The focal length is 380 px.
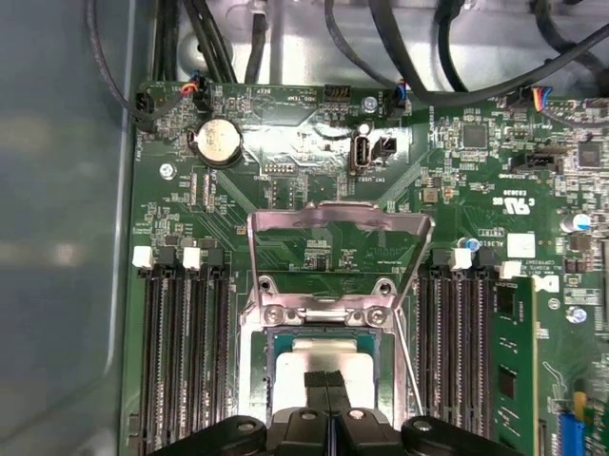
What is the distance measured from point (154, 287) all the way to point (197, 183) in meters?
0.05

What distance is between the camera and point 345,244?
17.7 centimetres

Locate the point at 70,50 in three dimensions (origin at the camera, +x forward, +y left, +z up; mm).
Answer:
(130, 80, 63)

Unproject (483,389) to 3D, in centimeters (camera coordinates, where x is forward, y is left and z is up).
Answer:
(17.0, -8.2, -7.2)

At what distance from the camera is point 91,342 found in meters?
0.15

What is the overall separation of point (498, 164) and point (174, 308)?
167mm

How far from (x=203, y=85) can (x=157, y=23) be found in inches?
2.49

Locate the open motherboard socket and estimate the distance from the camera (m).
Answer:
[255, 380], 0.169 m

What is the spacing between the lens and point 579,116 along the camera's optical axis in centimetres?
18.6

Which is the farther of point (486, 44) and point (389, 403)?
point (486, 44)

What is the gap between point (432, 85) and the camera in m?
0.20

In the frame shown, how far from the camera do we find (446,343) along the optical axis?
17.2 centimetres

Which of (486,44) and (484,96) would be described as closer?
(484,96)

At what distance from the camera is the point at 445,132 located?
0.18 metres

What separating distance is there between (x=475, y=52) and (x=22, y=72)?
0.664 feet

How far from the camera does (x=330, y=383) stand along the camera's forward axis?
0.14 meters

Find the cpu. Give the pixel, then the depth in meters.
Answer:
(324,356), 0.165 meters

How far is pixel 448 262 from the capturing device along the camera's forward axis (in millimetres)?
165
